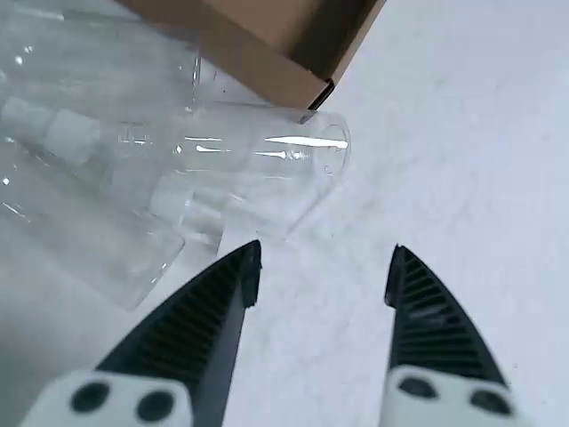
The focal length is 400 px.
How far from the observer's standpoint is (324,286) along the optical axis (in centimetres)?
23.7

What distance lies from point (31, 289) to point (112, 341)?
47 mm

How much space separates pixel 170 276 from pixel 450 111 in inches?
8.67

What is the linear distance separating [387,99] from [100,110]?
0.18 metres

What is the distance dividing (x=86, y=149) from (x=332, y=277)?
15.4 centimetres

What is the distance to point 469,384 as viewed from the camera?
0.08 meters

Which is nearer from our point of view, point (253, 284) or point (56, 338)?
point (253, 284)

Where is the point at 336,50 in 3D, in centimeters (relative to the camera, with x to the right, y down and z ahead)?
(2.9, -10.8, 26.6)

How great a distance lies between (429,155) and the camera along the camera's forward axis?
27.5 cm

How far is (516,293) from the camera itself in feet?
0.90

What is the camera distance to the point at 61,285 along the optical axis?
0.20m

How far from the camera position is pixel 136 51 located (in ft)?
0.75

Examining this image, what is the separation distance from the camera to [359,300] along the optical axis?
9.52 inches

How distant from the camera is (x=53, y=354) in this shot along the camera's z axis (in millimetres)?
200

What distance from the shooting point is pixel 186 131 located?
22.8 centimetres

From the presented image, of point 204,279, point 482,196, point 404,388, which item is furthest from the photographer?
point 482,196

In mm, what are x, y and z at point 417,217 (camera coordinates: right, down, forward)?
(82, 2, 262)

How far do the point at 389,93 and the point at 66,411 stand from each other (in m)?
0.26

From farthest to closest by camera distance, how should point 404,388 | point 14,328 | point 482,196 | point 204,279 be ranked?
1. point 482,196
2. point 14,328
3. point 204,279
4. point 404,388

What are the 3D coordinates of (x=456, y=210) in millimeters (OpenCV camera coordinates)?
(111, -2, 272)

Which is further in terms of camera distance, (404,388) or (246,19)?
(246,19)

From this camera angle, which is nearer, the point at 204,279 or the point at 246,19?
the point at 204,279
